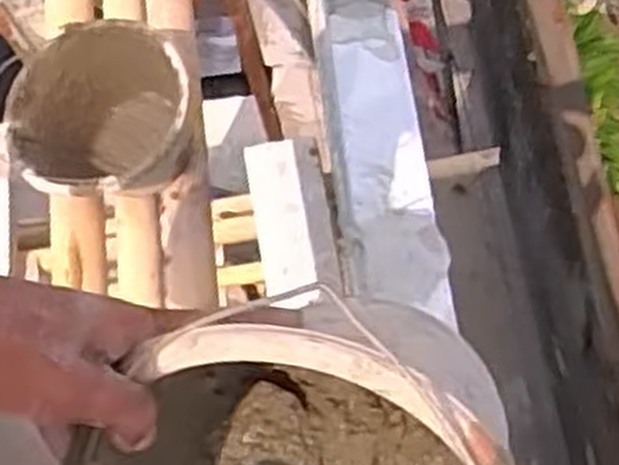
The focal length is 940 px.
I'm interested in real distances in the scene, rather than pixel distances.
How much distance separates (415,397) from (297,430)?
0.583ft

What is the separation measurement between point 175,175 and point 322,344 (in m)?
0.979

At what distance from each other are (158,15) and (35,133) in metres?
0.280

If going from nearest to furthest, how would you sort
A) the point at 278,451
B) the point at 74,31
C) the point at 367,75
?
the point at 278,451 < the point at 367,75 < the point at 74,31

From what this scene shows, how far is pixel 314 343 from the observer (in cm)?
40.0

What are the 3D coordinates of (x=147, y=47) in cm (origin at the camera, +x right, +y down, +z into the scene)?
(-21.6, -24.8, 127.8)

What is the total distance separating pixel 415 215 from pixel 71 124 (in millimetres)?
721

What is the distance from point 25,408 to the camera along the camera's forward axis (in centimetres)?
40.1

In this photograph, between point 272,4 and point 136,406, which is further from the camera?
point 272,4

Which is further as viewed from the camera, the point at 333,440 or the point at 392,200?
the point at 392,200

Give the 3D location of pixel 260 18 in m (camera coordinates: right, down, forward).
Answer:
(-0.136, -0.595, 2.626)

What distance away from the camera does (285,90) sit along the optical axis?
294.1cm

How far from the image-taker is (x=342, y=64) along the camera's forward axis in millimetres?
957

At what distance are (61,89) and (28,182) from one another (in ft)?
0.703

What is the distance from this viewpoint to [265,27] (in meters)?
2.663

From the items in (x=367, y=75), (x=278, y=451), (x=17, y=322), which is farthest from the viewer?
(x=367, y=75)

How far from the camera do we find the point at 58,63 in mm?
1303

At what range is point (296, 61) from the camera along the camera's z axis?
280.3 cm

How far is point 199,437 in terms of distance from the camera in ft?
1.744

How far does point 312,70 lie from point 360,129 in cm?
196.5

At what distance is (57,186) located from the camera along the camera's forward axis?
122.6 cm

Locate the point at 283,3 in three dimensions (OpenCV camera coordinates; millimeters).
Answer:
(-69, -621, 2554)

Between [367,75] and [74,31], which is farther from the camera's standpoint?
[74,31]
